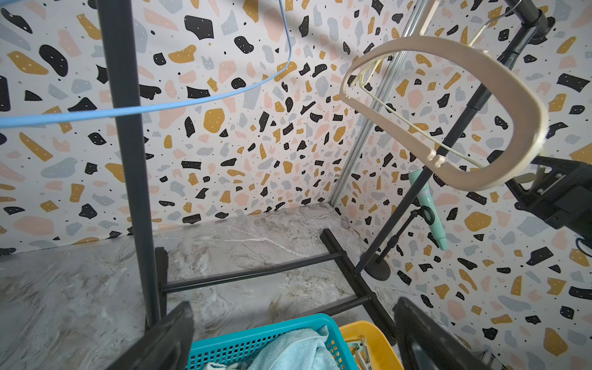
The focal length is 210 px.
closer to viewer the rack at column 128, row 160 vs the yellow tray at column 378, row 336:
the rack
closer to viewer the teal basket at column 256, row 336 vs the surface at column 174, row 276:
the teal basket at column 256, row 336
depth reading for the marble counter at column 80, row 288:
44.8 cm
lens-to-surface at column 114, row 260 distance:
51.4 cm
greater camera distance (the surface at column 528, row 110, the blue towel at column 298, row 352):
the blue towel at column 298, row 352
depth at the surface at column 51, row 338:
37.8 cm
